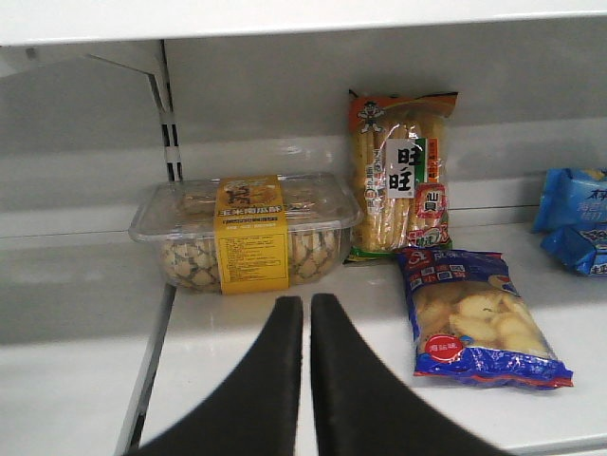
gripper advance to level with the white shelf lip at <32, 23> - 10.9 cm
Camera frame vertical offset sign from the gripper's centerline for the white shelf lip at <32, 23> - Up
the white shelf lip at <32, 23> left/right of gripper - Left
